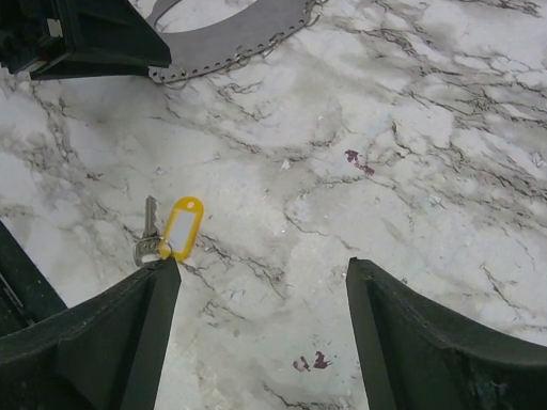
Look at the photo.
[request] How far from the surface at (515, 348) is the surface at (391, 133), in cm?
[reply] 23.3 centimeters
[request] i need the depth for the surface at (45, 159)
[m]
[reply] 0.346 meters
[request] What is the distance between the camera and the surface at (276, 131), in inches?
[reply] 12.1 inches
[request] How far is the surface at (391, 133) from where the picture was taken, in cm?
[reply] 28.7 centimeters
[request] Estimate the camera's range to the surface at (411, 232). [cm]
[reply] 25.7 centimeters
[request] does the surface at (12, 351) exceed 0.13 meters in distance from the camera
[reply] no
